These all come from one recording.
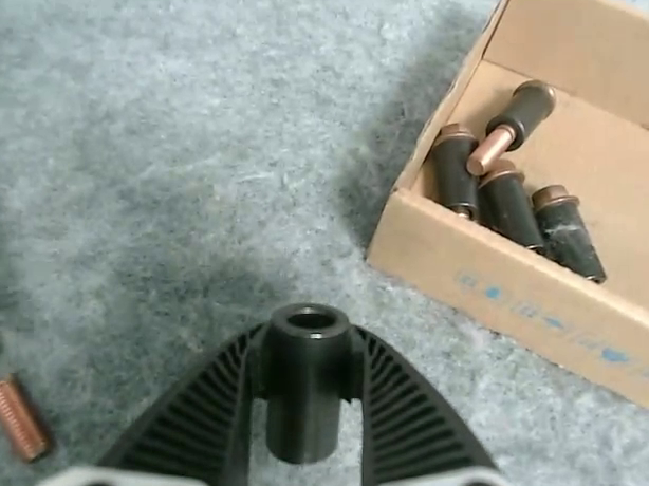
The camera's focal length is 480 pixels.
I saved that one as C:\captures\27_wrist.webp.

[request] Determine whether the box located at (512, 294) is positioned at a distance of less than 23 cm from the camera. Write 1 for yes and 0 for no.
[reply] 1
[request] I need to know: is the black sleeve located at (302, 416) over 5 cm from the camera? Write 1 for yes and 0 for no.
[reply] 1
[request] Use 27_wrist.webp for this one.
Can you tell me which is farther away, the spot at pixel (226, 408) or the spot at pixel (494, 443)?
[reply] The spot at pixel (494, 443)
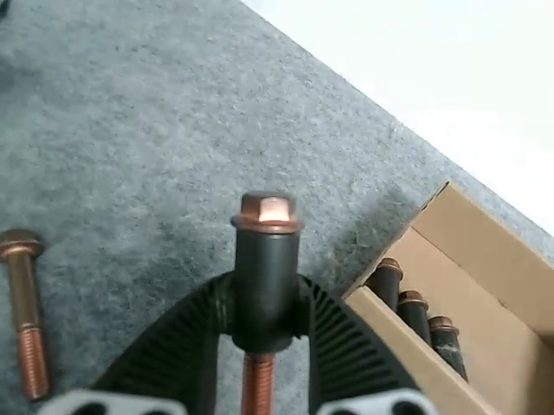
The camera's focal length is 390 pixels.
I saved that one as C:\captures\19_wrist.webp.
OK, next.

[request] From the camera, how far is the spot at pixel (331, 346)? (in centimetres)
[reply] 9.3 cm
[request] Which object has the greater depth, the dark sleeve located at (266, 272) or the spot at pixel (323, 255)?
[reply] The spot at pixel (323, 255)
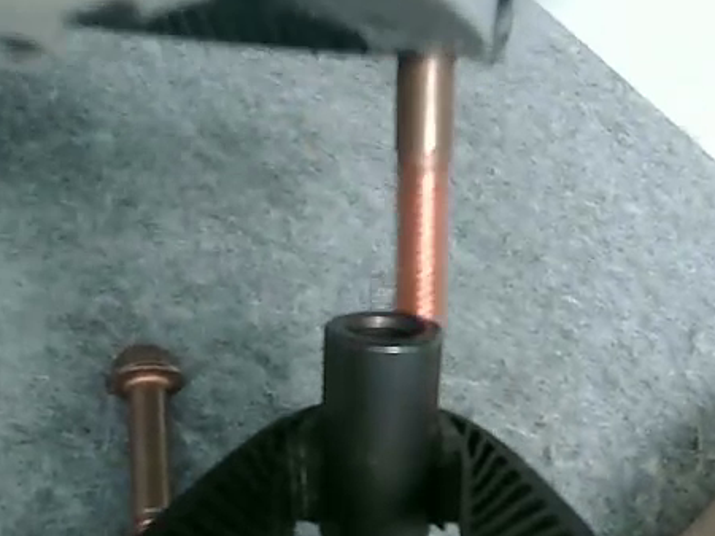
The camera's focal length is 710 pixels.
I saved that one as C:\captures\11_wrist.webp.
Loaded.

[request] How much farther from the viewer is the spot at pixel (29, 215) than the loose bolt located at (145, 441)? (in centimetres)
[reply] 3.9 cm
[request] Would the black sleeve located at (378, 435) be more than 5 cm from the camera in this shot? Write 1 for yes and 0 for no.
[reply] 1
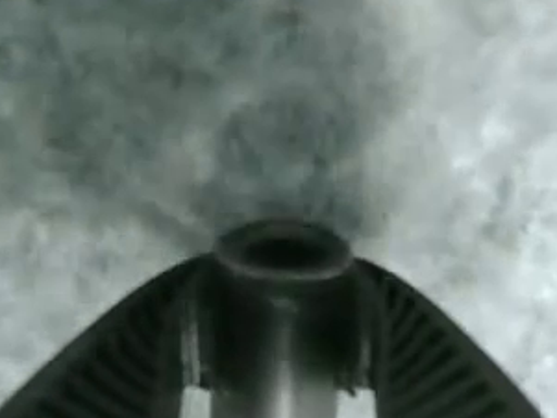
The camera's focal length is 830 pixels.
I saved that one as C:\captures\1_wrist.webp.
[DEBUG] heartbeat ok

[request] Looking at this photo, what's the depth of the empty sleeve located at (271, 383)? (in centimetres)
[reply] 11.3 cm
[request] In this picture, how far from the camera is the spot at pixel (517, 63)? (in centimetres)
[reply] 12.3 cm
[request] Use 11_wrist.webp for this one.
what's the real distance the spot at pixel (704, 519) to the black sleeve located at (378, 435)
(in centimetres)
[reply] 16.8 cm
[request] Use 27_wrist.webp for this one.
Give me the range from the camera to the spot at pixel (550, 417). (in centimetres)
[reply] 16.6 cm
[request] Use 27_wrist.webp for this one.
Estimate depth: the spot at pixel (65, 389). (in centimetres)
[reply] 15.9 cm
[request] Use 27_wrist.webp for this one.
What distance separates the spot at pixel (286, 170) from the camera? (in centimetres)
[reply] 20.7 cm
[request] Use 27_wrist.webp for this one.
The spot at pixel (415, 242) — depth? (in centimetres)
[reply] 16.0 cm
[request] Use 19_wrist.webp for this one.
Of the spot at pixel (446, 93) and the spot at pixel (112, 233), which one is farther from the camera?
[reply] The spot at pixel (446, 93)
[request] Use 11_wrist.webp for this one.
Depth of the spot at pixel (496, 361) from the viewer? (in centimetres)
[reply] 24.7 cm
